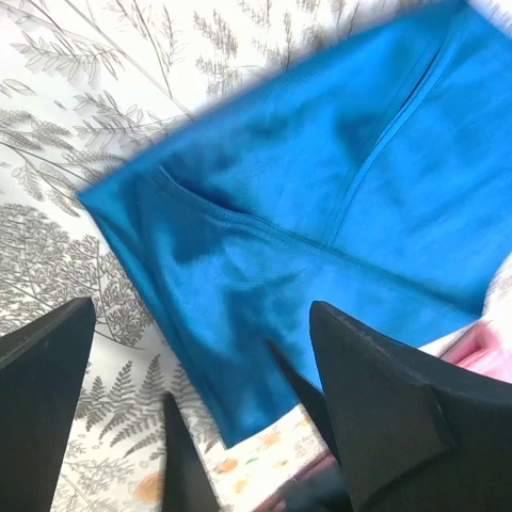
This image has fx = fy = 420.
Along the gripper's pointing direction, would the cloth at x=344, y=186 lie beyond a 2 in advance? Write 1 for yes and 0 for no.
1

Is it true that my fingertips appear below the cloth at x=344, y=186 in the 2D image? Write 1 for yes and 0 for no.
1

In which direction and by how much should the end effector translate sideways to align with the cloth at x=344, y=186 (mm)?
81 mm right

